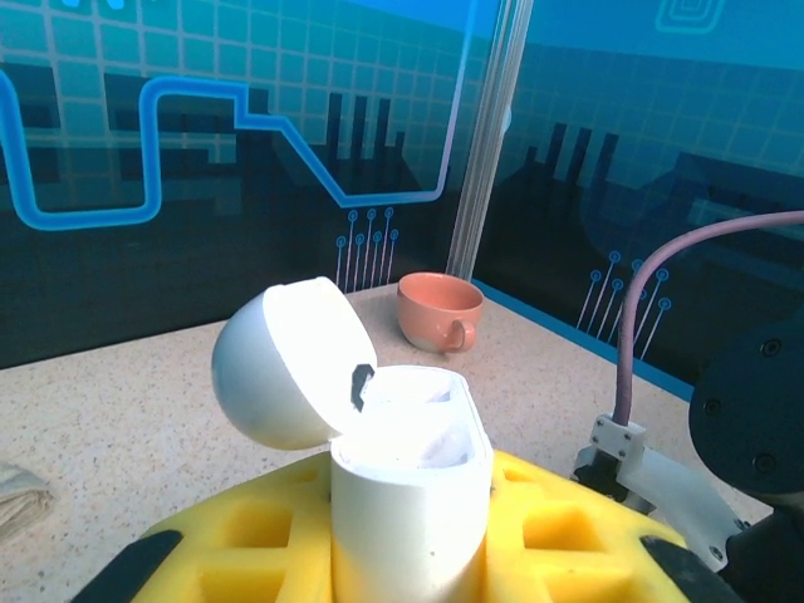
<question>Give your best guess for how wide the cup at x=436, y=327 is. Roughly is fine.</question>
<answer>110 mm</answer>
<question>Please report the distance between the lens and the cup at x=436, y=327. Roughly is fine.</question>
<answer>615 mm</answer>
